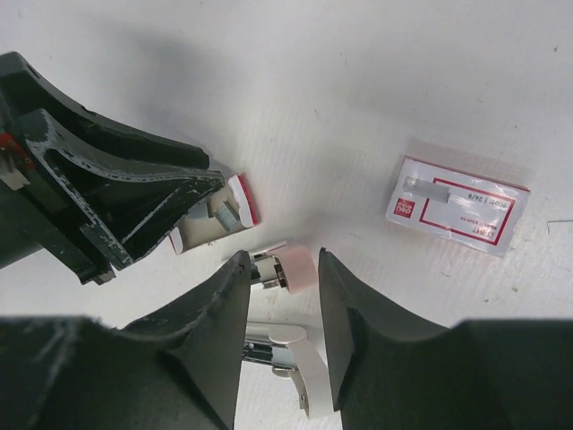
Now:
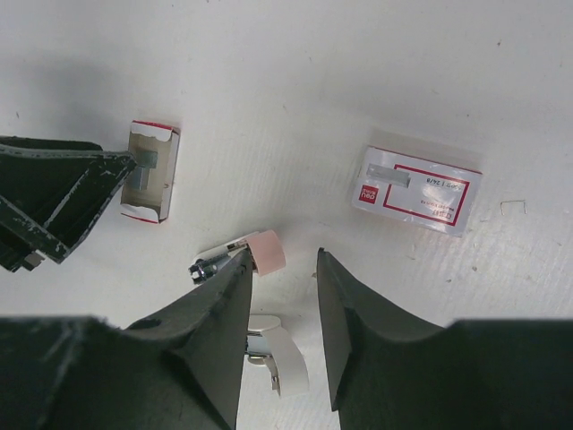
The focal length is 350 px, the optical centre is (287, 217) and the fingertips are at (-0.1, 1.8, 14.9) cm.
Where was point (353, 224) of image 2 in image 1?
[386, 238]
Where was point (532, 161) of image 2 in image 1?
out of view
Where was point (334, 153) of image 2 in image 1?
[368, 163]
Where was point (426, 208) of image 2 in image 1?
[466, 225]
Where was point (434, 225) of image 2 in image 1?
[474, 243]
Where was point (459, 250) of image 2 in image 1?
[499, 269]
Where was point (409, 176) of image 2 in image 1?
[449, 190]
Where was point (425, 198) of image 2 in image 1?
[466, 215]
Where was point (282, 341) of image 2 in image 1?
[308, 354]
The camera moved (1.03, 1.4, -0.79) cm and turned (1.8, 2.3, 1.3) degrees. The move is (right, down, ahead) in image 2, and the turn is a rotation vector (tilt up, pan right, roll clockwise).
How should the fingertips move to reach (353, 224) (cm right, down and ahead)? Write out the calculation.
Match in image 1: (386, 238)
Lens distortion: small
With the camera's turn undone = (386, 238) rotated by (-1.8, -2.3, -1.3) degrees = (372, 247)
Parallax in y = 247 - 224 = 23 px
Pixels from centre = 247 - 217 = 30 px
Depth = (focal length * move down - pixels from centre * move ahead) / parallax = (350 * 1.4 - 30 * (-0.79)) / 23 = (490 - (-23.7)) / 23 = 513.7 / 23 = 22.3 cm
Right of the camera = (x - centre x) * depth / focal length = (353 - 287) * 22.3 / 350 = 4.2 cm
Down from the camera = (y - centre y) * depth / focal length = (224 - 217) * 22.3 / 350 = 0.4 cm
From the fingertips = (right, down, depth) - fingertips = (4.2, 0.4, 22.3) - (-0.1, 1.8, 14.9) = (4.3, -1.4, 7.4) cm
Between the fingers? no
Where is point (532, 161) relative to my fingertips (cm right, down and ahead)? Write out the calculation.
Match in image 1: out of view, so can't triangulate
Depth: about 19.9 cm
Right of the camera: about 14.1 cm
Down from the camera: about -3.2 cm
From the fingertips = (right, down, depth) - fingertips = (14.1, -3.2, 19.9) - (-0.1, 1.8, 14.9) = (14.2, -5.0, 5.0) cm
Between the fingers? no
